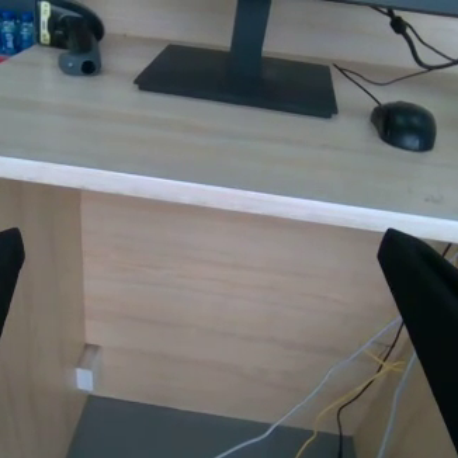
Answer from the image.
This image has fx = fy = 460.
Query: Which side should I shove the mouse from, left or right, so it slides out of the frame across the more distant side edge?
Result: Right
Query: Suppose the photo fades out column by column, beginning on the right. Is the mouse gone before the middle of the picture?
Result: Yes
